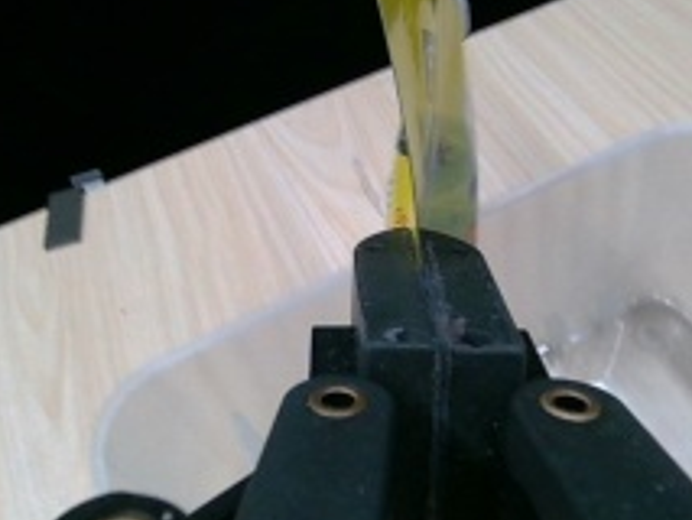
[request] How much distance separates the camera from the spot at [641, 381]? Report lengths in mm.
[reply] 286
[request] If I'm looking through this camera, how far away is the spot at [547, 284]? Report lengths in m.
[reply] 0.279
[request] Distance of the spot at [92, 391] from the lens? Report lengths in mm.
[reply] 337
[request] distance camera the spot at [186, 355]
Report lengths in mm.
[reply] 226
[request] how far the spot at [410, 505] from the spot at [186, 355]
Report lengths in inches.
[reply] 6.1
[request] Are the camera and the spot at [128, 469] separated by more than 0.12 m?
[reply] Yes.
